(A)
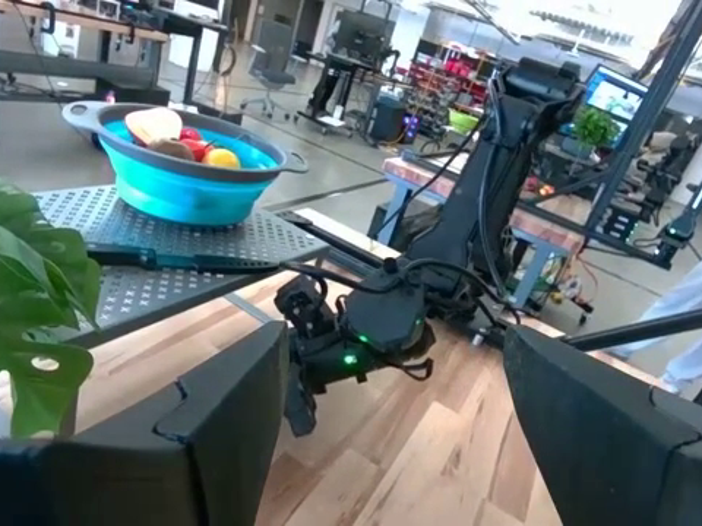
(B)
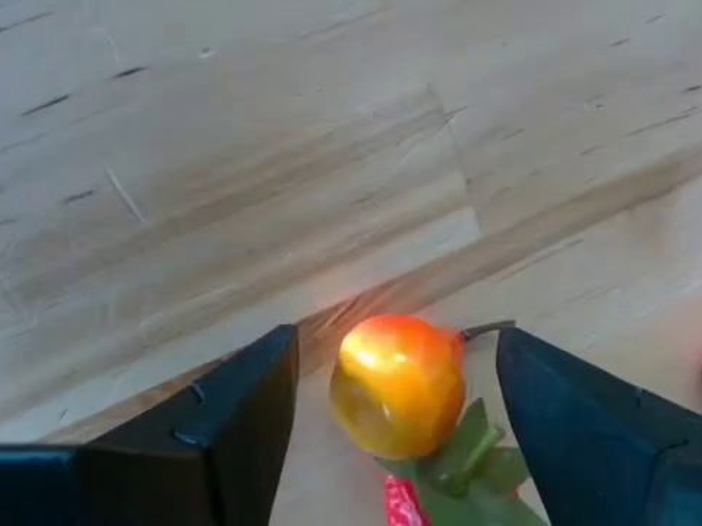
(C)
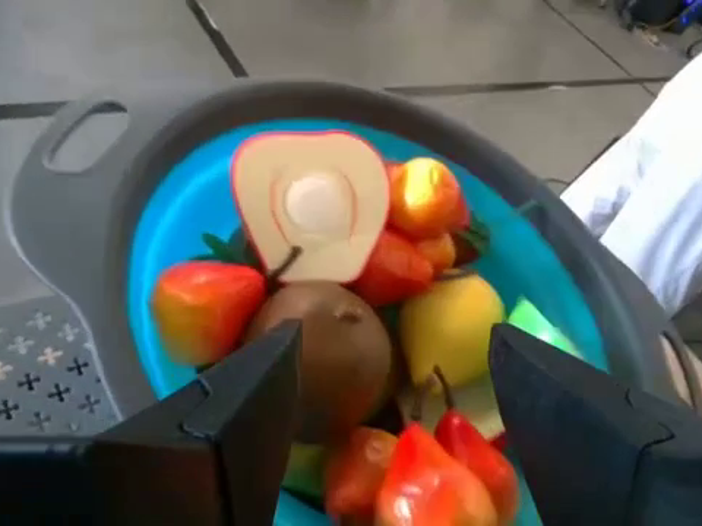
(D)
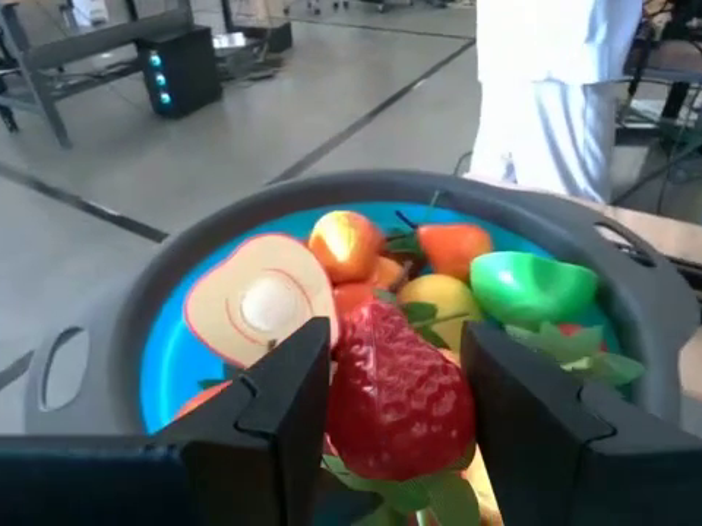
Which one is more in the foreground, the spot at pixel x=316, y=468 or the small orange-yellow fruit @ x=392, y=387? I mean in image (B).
small orange-yellow fruit @ x=392, y=387
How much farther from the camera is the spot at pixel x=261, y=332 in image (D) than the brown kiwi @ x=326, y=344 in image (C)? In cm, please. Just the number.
4.0
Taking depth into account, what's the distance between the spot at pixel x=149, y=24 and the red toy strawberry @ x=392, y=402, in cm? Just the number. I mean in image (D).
357.6
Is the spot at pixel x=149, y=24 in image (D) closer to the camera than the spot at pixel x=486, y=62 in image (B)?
No
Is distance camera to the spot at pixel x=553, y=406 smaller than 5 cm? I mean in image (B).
No
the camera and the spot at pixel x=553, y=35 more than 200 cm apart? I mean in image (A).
Yes
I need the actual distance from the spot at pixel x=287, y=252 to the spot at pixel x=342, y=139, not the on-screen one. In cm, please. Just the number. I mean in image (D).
274.7
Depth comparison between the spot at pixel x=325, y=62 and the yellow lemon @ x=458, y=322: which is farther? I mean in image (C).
spot at pixel x=325, y=62
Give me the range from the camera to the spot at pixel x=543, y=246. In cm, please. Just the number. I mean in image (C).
22.0
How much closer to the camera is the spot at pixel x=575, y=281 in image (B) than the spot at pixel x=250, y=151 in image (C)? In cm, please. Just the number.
3.5
